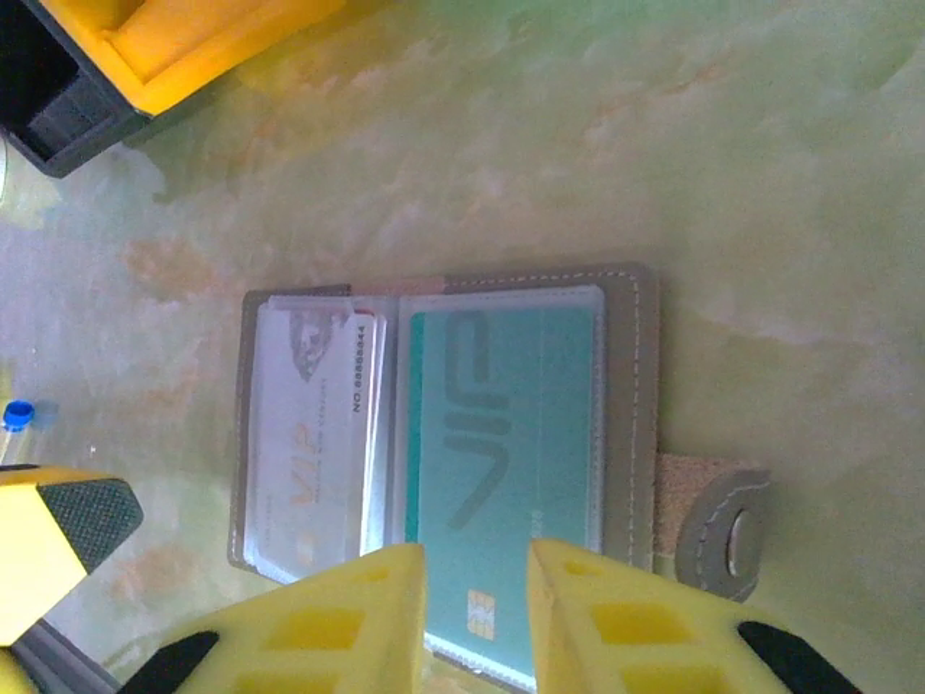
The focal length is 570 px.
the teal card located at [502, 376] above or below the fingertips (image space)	above
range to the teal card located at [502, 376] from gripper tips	2.1 inches
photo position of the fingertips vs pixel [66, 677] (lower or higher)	higher
